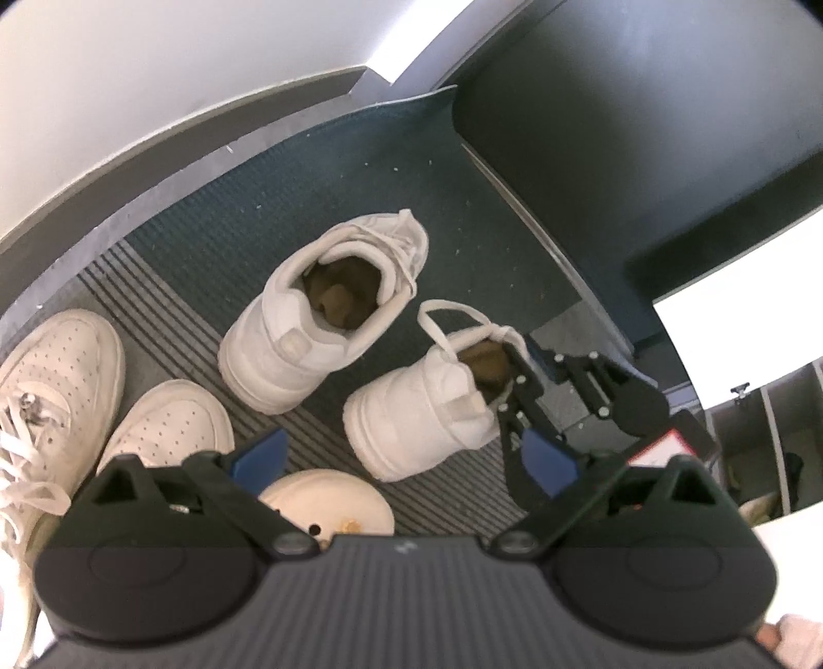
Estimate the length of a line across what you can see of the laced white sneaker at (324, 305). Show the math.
Physical size ~ 9.3 cm
Edge pixels: (287, 259), (363, 352)
Size in the image = sqrt((363 - 287)**2 + (352 - 259)**2) = 120 px
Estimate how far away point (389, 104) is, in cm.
55.5
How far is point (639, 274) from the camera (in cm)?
84.9
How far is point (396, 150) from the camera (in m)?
0.595
